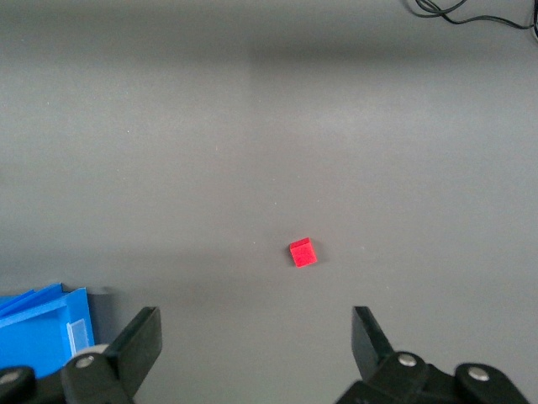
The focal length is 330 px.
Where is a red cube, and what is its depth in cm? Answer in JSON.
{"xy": [303, 252], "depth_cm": 54.7}
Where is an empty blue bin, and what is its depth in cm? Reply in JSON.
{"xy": [38, 332], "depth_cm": 59.8}
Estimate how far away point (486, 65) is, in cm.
52.4
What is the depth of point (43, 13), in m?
0.538
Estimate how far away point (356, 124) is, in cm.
54.2
